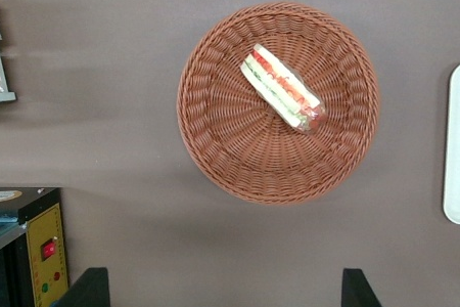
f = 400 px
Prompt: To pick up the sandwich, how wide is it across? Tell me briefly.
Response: 0.051 meters wide.

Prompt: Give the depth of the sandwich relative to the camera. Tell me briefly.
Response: Approximately 0.526 meters.

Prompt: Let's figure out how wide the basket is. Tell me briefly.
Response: 0.291 meters, roughly.

